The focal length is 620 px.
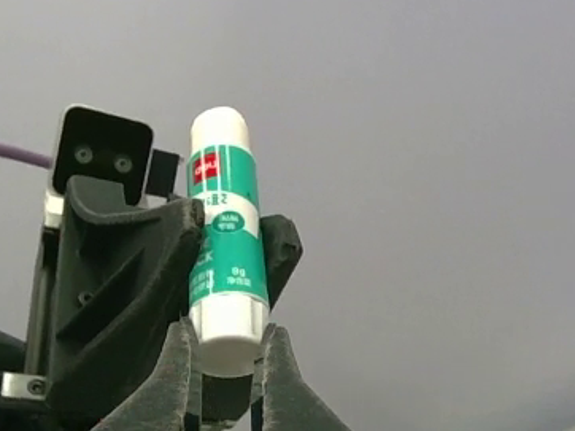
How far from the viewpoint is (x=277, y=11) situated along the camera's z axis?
61.1cm

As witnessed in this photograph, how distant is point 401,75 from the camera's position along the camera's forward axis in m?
0.658

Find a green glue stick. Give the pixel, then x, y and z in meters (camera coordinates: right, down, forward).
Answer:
(226,223), at (-0.015, 0.002, 0.156)

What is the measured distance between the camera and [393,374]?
725 mm

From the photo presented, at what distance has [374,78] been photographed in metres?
0.650

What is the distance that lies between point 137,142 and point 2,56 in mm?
339

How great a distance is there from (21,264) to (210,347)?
0.524 metres

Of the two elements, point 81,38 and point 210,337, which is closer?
point 210,337

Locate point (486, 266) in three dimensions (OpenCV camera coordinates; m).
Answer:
(0.232, 0.060, 0.730)

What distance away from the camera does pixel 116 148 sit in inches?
11.27

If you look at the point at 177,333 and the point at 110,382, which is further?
the point at 110,382

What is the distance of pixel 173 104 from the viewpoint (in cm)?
60.1

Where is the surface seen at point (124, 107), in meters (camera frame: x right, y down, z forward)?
(-0.154, -0.101, 0.590)

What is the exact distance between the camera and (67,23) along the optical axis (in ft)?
1.850

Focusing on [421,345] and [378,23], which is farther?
[421,345]

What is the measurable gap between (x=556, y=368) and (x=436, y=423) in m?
0.174

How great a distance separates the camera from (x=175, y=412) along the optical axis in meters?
0.091

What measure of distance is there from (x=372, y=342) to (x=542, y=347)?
0.757 feet
